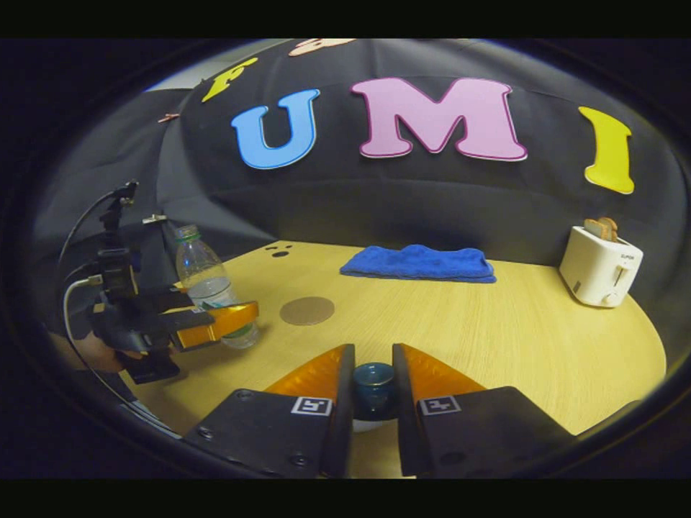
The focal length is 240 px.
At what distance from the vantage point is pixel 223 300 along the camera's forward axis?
0.283 metres

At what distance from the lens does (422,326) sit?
1.164ft

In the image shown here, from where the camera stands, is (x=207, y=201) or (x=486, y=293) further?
(x=207, y=201)

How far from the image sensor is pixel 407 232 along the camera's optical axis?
622 mm

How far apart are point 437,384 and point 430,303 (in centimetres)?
35.5

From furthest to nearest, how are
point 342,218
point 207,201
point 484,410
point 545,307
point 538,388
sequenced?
point 207,201 > point 342,218 > point 545,307 > point 538,388 > point 484,410

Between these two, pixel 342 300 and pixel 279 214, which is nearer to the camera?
pixel 342 300

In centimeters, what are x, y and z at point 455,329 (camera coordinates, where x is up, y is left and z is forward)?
(-13.2, -17.7, 32.8)

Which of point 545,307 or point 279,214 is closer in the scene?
point 545,307

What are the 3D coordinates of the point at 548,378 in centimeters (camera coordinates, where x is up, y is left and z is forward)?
(-18.2, -26.2, 17.2)

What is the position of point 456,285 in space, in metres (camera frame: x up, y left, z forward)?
(-0.068, -0.245, 0.463)

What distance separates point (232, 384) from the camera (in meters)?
0.264

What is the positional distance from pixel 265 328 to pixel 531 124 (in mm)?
762

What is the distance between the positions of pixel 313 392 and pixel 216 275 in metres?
0.255

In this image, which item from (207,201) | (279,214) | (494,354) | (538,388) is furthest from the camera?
(207,201)

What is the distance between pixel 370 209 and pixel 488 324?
1.500 ft

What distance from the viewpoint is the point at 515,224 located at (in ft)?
1.490

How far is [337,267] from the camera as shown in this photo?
632 millimetres

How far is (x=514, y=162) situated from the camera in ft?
1.226

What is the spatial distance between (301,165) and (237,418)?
0.706 m

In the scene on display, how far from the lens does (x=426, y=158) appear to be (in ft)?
1.569

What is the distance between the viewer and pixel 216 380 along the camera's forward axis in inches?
10.68
